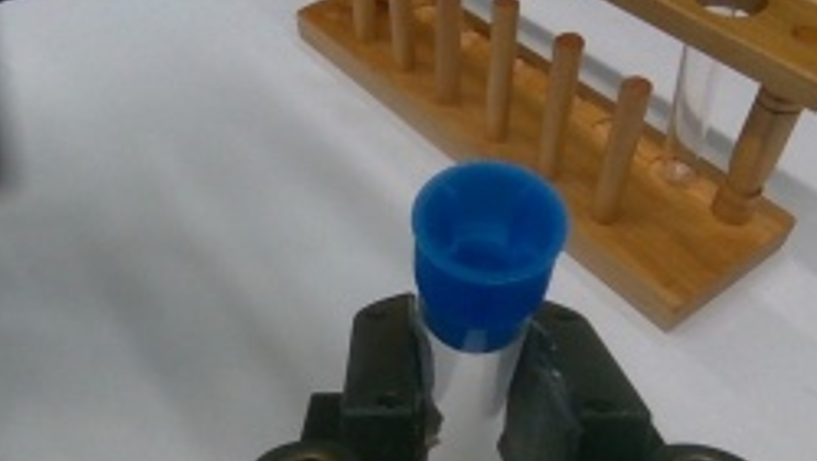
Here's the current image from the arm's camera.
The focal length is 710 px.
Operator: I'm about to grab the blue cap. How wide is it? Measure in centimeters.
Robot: 1.2 centimeters
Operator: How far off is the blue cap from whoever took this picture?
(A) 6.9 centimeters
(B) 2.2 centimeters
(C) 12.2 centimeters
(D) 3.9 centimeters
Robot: (A) 6.9 centimeters
